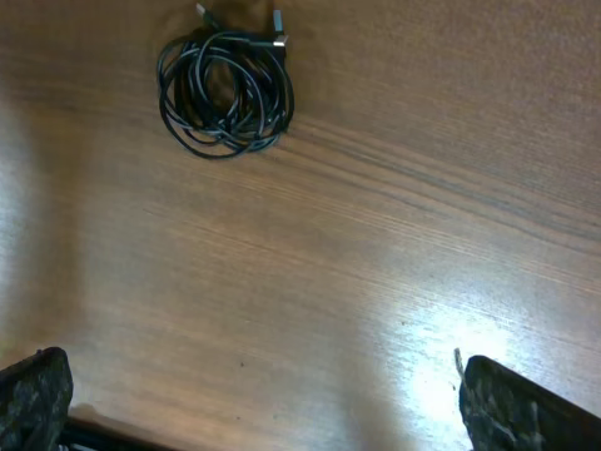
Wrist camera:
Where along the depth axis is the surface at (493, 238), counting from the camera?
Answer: approx. 31.0cm
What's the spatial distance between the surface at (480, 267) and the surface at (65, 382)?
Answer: approx. 29.7cm
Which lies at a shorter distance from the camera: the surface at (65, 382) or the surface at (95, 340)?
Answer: the surface at (65, 382)
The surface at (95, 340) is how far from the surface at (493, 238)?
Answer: approx. 35.1cm
